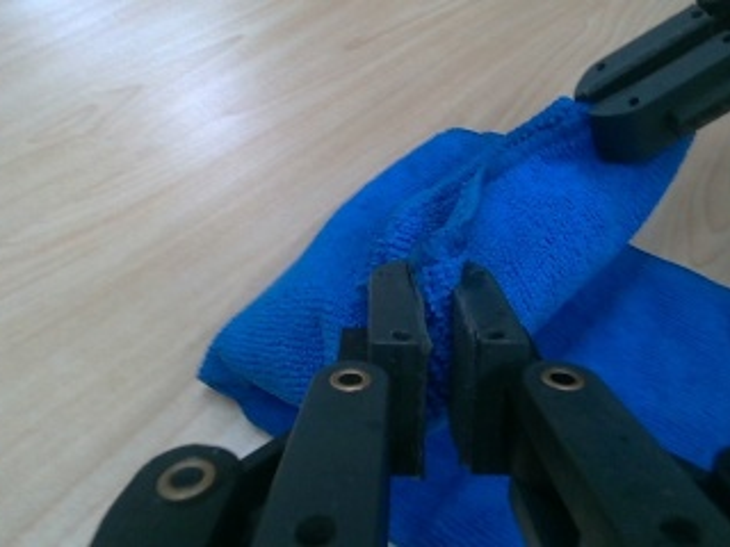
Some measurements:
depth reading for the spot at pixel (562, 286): 113 mm.
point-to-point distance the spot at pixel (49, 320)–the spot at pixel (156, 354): 43 mm.
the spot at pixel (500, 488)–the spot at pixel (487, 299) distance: 91 mm.
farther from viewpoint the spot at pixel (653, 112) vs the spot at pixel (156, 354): The spot at pixel (156, 354).
